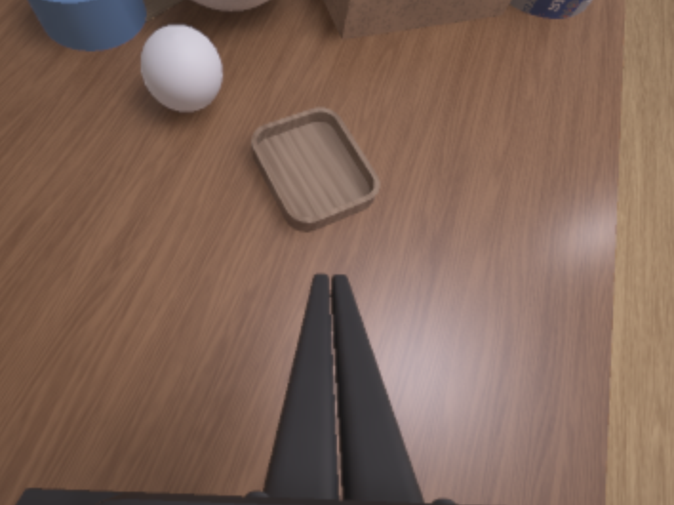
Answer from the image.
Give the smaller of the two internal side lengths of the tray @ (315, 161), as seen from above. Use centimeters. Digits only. 7.6
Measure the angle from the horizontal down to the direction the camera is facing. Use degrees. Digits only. 65
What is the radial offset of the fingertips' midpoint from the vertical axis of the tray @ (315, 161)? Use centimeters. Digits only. 14.6
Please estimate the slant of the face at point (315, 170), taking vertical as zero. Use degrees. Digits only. 90
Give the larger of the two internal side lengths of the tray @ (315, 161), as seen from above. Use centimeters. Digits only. 9.3
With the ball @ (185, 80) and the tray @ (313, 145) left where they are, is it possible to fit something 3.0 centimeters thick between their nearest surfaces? Yes
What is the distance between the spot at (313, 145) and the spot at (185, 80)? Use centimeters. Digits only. 11.8
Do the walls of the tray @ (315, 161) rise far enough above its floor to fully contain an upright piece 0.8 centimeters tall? Yes
